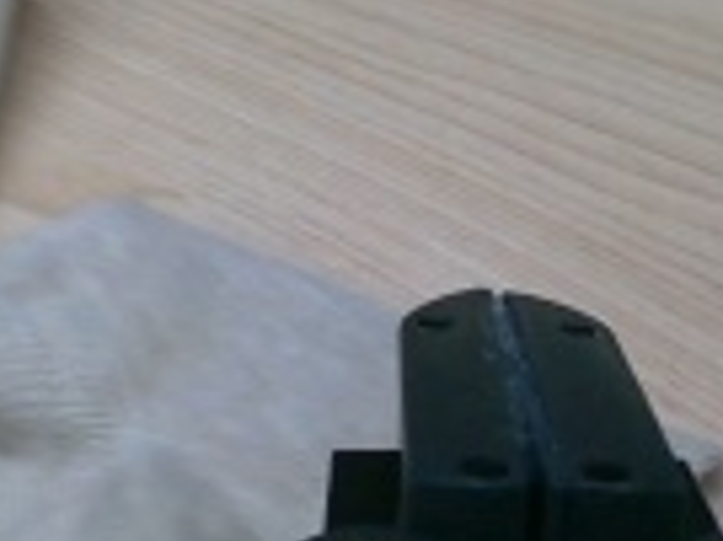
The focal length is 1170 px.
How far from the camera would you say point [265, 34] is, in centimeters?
Maybe 20.5cm.
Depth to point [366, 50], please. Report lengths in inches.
Depth: 7.9in.
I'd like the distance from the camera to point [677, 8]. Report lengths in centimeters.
I'd estimate 20.7cm.
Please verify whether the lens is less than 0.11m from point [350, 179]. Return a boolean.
False
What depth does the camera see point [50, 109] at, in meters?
0.195m from the camera.
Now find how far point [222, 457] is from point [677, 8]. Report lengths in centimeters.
It comes to 12.1cm.
